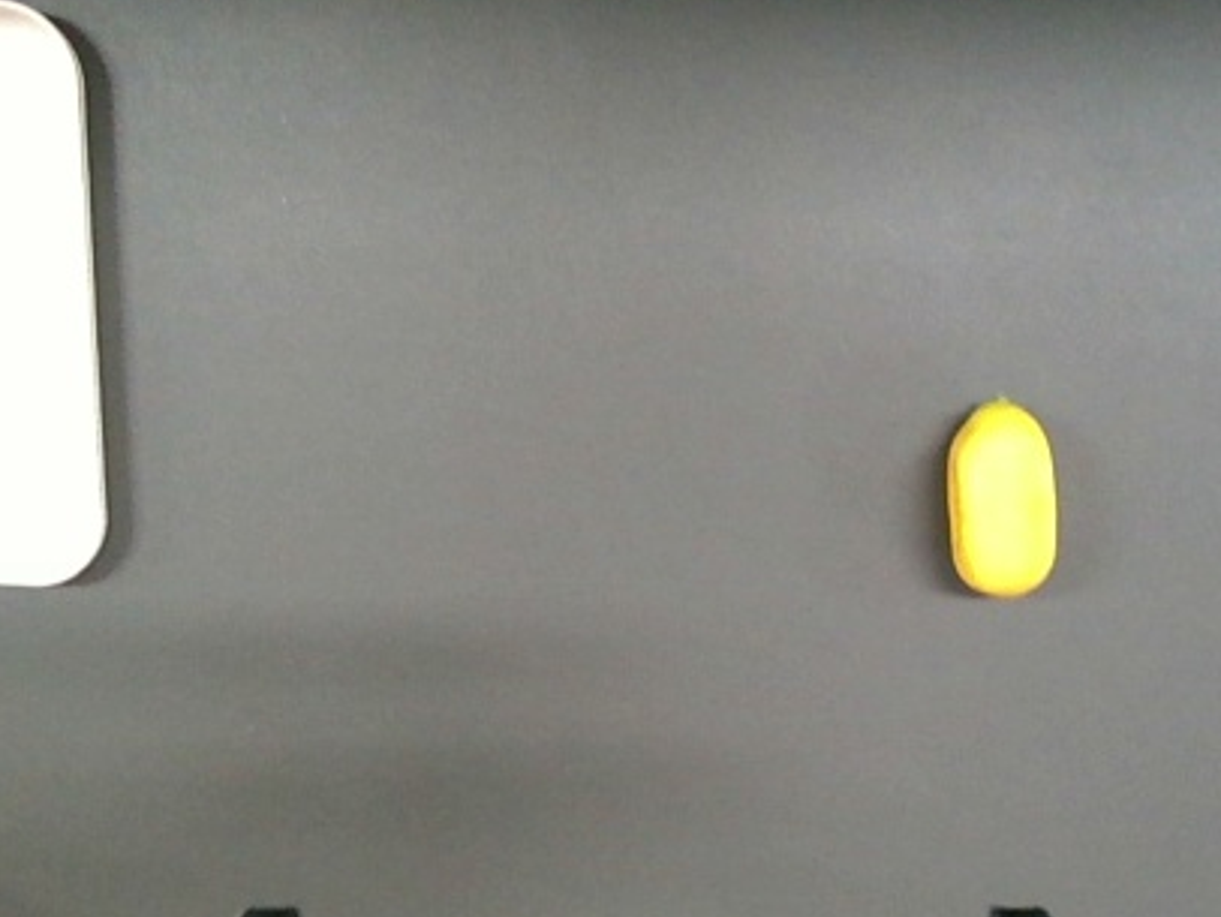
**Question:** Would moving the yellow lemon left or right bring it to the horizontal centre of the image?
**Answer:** left

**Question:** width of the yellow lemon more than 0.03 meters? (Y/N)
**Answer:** Y

